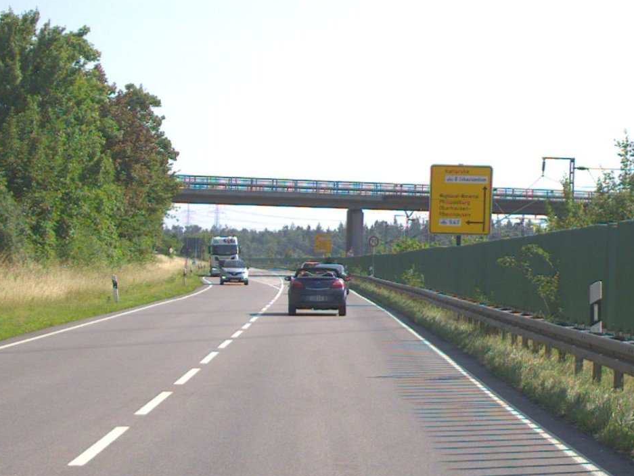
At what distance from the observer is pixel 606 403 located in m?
24.3

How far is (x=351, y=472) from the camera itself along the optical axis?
17.3 meters

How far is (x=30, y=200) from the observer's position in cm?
7861

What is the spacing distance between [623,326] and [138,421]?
5.83 metres

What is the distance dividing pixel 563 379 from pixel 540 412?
5.38m

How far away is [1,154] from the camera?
3152 inches

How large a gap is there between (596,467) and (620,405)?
19.5ft

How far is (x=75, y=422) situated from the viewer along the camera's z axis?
2270 cm

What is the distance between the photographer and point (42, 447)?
19571mm

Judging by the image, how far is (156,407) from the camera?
2526 centimetres

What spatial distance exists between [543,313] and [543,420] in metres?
13.9

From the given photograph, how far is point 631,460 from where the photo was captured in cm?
1833

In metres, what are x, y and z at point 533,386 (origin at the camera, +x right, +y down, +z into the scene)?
(2.72, 1.85, 29.07)

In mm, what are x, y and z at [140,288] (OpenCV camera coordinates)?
(-5869, 1686, 77175)

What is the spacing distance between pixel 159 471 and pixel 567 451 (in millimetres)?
3752

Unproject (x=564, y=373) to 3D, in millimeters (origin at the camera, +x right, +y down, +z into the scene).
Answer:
(3256, 1770, 30417)

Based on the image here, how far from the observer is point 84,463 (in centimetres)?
1797
